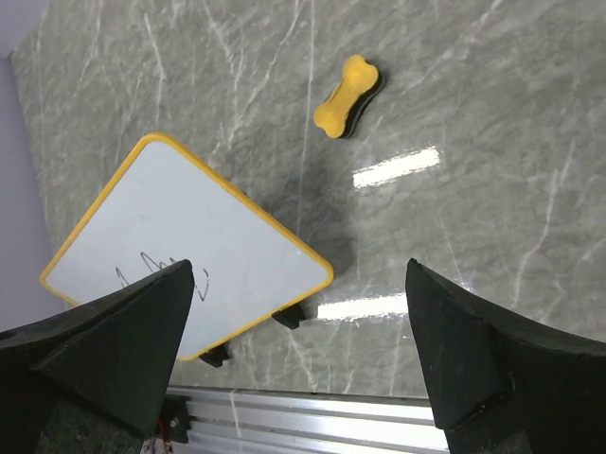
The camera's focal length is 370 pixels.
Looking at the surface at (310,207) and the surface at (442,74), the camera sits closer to the surface at (442,74).
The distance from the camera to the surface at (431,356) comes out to 0.117 metres.
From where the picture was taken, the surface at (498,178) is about 0.294 metres away.
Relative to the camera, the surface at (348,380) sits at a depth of 0.392 metres.
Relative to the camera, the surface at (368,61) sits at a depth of 0.344 metres.
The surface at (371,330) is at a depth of 0.371 metres.
